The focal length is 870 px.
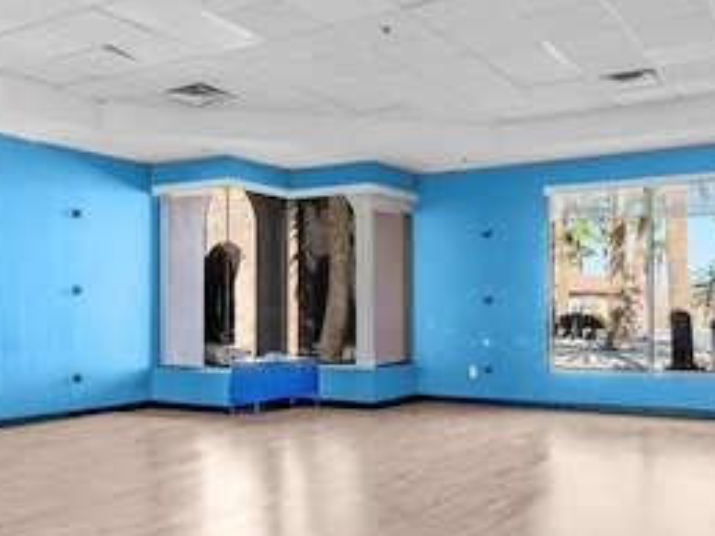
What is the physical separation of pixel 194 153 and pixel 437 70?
362 cm

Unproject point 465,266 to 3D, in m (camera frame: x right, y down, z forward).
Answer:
(1.37, -0.02, 11.14)

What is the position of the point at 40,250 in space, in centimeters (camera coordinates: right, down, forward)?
(-345, -19, 932)

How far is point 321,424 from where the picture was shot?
364 inches

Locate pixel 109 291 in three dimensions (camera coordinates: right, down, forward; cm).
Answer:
(-293, 28, 1012)

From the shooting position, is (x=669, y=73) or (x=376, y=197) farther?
(x=376, y=197)

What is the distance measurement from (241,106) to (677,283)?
17.3ft

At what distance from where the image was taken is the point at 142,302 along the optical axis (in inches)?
416

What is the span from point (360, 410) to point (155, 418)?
244 centimetres

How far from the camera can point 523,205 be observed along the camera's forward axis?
1076cm

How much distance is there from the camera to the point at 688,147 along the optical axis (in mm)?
9705

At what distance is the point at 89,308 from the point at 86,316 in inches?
4.1

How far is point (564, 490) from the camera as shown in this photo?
19.1 ft

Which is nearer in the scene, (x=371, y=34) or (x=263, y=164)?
(x=371, y=34)

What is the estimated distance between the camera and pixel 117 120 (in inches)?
346

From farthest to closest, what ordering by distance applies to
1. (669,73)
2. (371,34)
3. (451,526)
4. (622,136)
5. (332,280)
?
(332,280)
(622,136)
(669,73)
(371,34)
(451,526)

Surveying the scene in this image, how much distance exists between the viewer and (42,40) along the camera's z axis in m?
6.71

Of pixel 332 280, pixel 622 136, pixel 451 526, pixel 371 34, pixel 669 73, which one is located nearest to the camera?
pixel 451 526

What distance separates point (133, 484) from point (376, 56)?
3874 millimetres

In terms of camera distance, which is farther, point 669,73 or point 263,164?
point 263,164

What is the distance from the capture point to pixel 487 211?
36.2ft

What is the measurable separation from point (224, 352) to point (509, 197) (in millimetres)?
3994

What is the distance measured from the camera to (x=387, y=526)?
4864 millimetres
